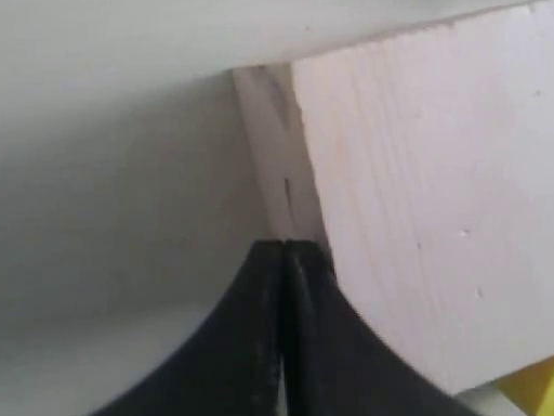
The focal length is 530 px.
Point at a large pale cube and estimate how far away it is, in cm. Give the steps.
Pixel: (458, 184)
Endpoints: (431, 27), (509, 372)
Apparent size = sqrt((509 - 431)**2 + (372 - 27)**2) = 354 px
True size ~ 7.4 cm
Depth = focal length * true size / apparent size = 530 * 7.4 / 354 = 11.1 cm
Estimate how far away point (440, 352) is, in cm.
10.9
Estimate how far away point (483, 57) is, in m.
0.103
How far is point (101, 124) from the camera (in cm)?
16.4
